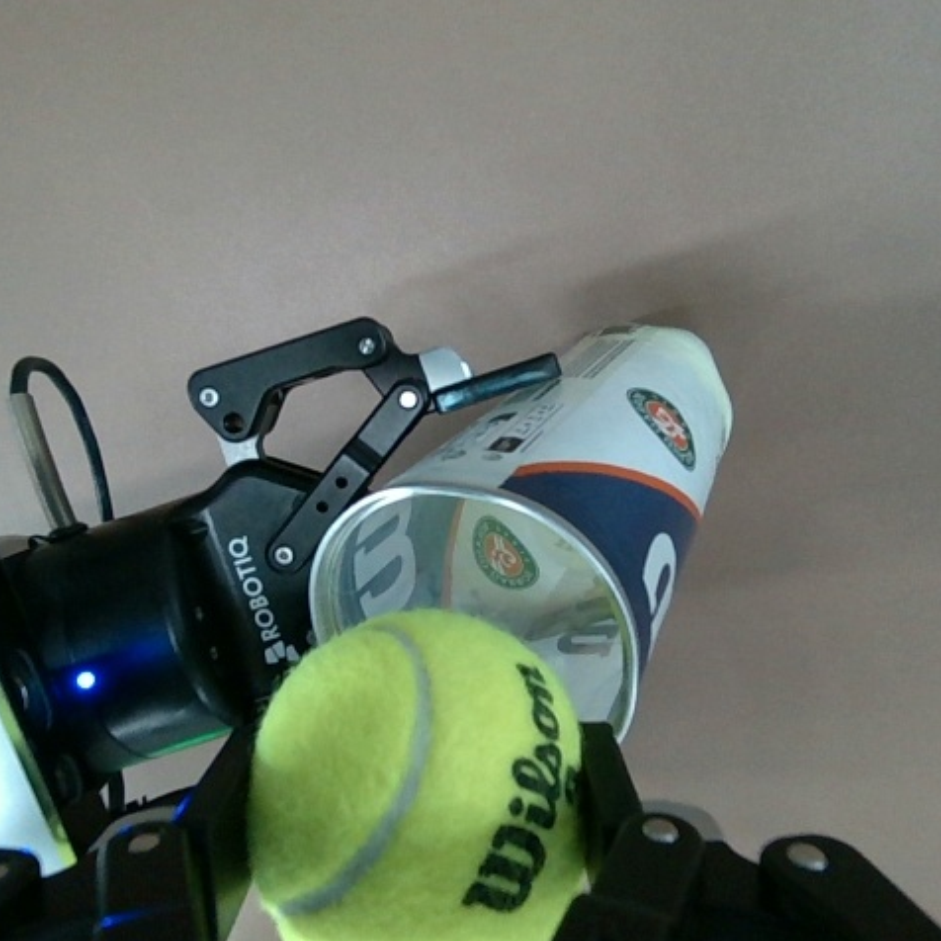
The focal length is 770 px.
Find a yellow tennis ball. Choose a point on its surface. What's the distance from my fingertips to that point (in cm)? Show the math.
Where the fingertips would meet: pixel (422, 754), depth ≈ 16.4 cm
Yellow tennis ball: pixel (412, 789), depth ≈ 12.3 cm
Forward = object depth - fingertip depth = 12.3 - 16.4 = -4.1 cm
Right of the fingertips ≈ 0.1 cm
Down from the fingertips ≈ -0.9 cm
Distance = √(forward² + right² + down²) = √((-4.1)² + 0.1² + (-0.9)²) = 4.2 cm
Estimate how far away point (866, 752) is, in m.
0.364
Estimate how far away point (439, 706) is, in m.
0.131
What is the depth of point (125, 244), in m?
0.429
